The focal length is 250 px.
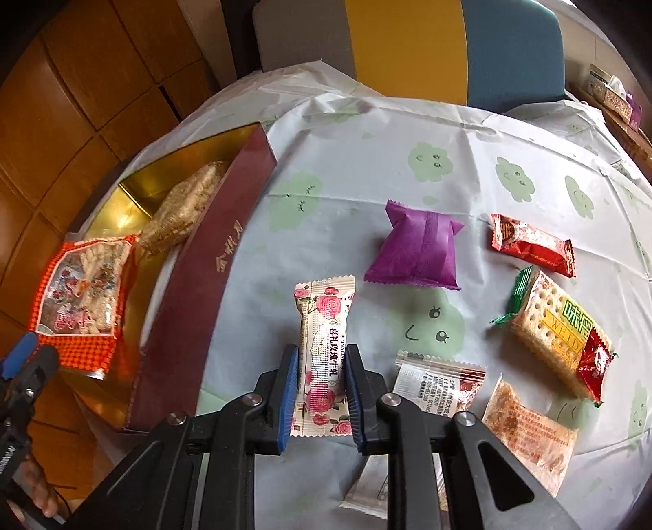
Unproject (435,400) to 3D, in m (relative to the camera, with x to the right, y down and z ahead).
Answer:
(0.055, 0.056, 0.103)

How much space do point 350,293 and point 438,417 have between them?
7.3 cm

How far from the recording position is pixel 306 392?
103 mm

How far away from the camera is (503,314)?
0.126 m

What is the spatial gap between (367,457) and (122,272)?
292 millimetres

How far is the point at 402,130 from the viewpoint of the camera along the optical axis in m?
0.230

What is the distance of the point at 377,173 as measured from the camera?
0.204 meters

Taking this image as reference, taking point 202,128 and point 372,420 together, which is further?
point 202,128

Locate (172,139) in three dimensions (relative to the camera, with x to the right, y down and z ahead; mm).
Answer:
(-336, -331, 425)

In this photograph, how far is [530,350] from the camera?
0.109 metres

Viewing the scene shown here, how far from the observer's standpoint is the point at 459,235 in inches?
6.24

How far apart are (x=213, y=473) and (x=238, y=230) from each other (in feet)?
0.538

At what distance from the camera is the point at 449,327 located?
0.131m

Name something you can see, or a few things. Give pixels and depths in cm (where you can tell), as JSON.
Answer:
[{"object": "purple pack", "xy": [416, 249], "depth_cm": 13.2}, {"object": "orange-brown pack", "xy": [530, 436]}, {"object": "red pack", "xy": [534, 245], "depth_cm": 12.9}, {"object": "cracker pack", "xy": [558, 334]}, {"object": "rose-print candy pack", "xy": [324, 351], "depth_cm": 11.2}, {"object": "white-red wrapper", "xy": [440, 383], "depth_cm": 10.7}]

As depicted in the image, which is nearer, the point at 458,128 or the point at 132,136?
the point at 458,128

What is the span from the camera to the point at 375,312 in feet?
0.476

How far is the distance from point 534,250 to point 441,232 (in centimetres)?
8.3

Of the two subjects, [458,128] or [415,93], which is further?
[415,93]
